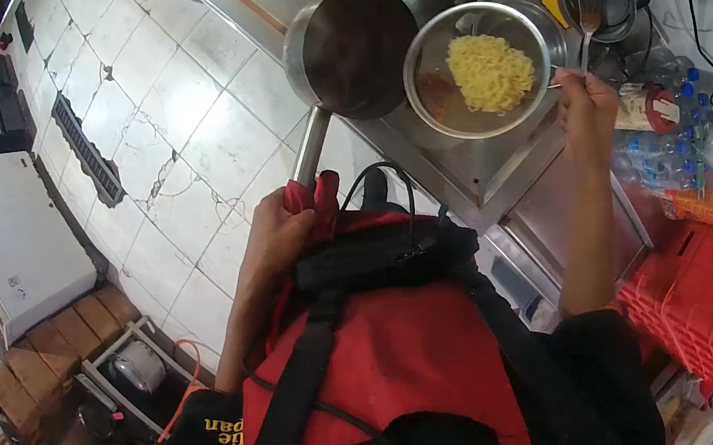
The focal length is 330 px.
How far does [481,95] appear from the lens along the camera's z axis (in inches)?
14.84

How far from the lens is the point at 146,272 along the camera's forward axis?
5.318ft

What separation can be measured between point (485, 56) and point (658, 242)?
2.518ft

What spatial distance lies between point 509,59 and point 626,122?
0.36 metres

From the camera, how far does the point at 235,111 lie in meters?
1.37

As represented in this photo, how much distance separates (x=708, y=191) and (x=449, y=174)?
0.59m

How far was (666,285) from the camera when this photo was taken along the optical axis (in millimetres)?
567

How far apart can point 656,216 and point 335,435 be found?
92.1 cm

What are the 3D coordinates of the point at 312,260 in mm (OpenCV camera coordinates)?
(-52, 44, 376)

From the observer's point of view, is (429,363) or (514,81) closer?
(429,363)

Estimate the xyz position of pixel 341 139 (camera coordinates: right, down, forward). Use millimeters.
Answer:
(-71, -360, 1383)

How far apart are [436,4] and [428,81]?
0.16 meters

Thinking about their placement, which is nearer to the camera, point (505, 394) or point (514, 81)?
point (505, 394)

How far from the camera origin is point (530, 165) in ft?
2.06

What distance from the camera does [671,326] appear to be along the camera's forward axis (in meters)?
0.54

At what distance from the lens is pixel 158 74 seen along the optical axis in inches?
53.44

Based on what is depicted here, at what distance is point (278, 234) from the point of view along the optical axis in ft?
1.19

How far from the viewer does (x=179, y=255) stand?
157.4 centimetres

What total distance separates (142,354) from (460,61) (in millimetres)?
1734

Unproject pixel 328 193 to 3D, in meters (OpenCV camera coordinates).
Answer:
(-0.039, -0.041, 0.452)
